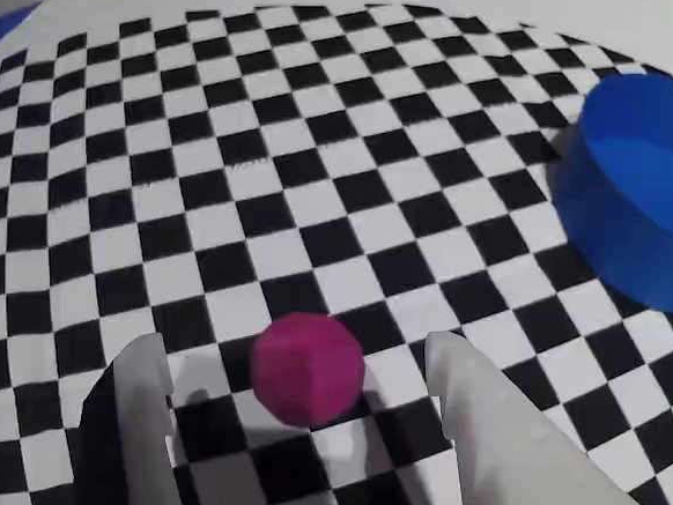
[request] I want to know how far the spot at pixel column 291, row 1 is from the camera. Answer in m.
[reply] The depth is 0.346 m.
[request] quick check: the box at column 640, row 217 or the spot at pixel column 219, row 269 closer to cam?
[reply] Closer: the box at column 640, row 217
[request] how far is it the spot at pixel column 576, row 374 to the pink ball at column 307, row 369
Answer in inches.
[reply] I get 3.8 in.
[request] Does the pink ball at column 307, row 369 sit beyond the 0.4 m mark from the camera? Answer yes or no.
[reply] no
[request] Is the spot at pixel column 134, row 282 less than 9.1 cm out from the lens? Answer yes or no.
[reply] no
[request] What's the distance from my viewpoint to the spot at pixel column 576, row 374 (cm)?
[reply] Depth: 20.3 cm.
